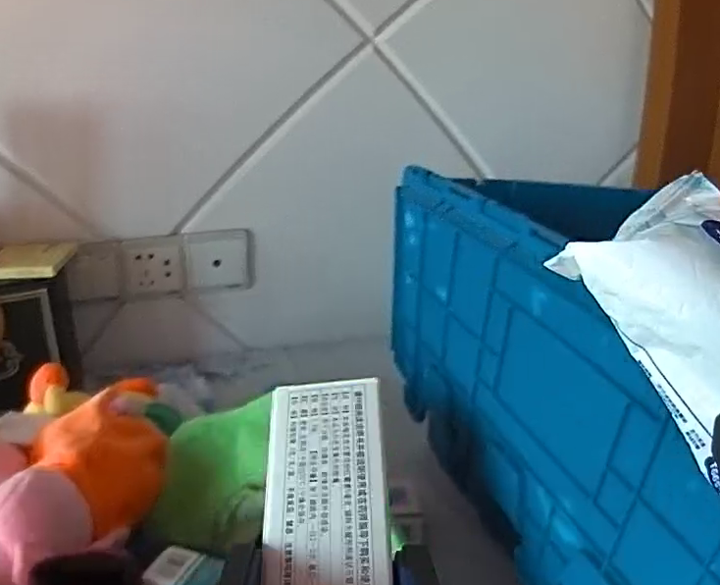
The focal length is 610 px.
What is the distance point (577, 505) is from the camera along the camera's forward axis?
35.1 centimetres

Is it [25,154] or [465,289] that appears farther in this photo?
[25,154]

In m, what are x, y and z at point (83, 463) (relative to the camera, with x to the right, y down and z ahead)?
(-0.191, 0.113, 0.374)

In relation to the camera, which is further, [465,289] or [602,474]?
[465,289]

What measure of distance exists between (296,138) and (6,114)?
377 millimetres

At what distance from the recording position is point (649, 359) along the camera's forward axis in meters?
0.128

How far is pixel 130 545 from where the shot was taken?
1.305 feet

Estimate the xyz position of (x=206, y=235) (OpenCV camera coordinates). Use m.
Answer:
(-0.201, -0.079, 0.782)

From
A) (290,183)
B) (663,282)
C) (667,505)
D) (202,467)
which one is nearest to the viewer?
(663,282)

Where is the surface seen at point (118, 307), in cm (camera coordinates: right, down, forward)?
(-32.6, 1.3, 77.5)

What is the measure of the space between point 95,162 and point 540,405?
1.973ft

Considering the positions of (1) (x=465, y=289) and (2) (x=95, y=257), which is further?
(2) (x=95, y=257)

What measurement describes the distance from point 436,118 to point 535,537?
0.602m

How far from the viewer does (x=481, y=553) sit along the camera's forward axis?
50.8cm

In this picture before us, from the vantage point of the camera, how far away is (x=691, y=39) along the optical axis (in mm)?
768

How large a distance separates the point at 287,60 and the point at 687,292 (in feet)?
2.321

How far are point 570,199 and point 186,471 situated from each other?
50.1cm

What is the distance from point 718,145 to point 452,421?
695 mm

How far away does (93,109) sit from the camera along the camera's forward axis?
2.223ft

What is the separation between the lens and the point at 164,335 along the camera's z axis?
0.811 metres

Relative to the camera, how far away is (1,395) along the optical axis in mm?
625

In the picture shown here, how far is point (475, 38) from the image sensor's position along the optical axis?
79.8 centimetres

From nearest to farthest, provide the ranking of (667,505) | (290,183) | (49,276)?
(667,505), (49,276), (290,183)
